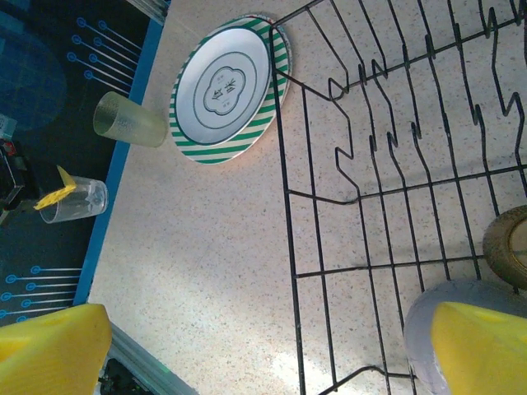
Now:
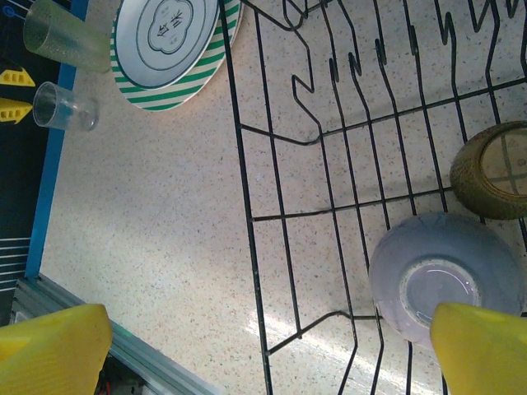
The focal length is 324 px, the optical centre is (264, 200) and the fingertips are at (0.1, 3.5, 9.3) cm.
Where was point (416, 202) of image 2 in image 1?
[449, 266]
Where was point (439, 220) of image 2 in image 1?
[472, 288]
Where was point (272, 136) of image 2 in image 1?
[314, 198]
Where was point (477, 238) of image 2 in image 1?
[509, 307]
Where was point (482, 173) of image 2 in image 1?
[512, 251]
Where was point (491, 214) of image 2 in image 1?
[523, 286]
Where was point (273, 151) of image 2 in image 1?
[316, 212]
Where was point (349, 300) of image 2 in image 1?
[383, 356]
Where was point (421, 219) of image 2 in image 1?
[455, 285]
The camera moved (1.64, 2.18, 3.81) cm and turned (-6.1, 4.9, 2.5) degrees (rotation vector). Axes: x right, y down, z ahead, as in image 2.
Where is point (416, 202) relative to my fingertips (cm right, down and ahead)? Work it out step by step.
Match in image 1: (449, 266)
Lens distortion: small
Without the rotation = (449, 266) rotated by (6.1, -4.9, -2.5) degrees = (413, 222)
Parallax in y = 222 - 202 = 20 px
Pixels from centre = 222 - 200 = 22 px
Depth = (focal length * move down - pixels from centre * move ahead) / parallax = (324 * 2.18 - 22 * 3.81) / 20 = (706.32 - 83.82) / 20 = 622.5 / 20 = 31.1 cm
Right of the camera = (x - centre x) * depth / focal length = (416 - 264) * 31.1 / 324 = 14.6 cm
Down from the camera = (y - centre y) * depth / focal length = (202 - 200) * 31.1 / 324 = 0.2 cm
From the fingertips = (right, down, depth) - fingertips = (14.6, 0.2, 31.1) - (0.1, 3.5, 9.3) = (14.5, -3.3, 21.8) cm
Would the fingertips close on that exact spot? no
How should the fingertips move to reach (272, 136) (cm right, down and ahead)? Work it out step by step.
Match in image 1: (314, 198)
Lens distortion: small
Without the rotation = (314, 198) rotated by (6.1, -4.9, -2.5) degrees = (285, 162)
Parallax in y = 162 - 136 = 26 px
Pixels from centre = 162 - 200 = -38 px
Depth = (focal length * move down - pixels from centre * move ahead) / parallax = (324 * 2.18 - (-38) * 3.81) / 26 = (706.32 - (-144.78)) / 26 = 851.1 / 26 = 32.7 cm
Right of the camera = (x - centre x) * depth / focal length = (272 - 264) * 32.7 / 324 = 0.8 cm
Down from the camera = (y - centre y) * depth / focal length = (136 - 200) * 32.7 / 324 = -6.5 cm
From the fingertips = (right, down, depth) - fingertips = (0.8, -6.5, 32.7) - (0.1, 3.5, 9.3) = (0.7, -10.0, 23.4) cm
Would the fingertips close on that exact spot? no
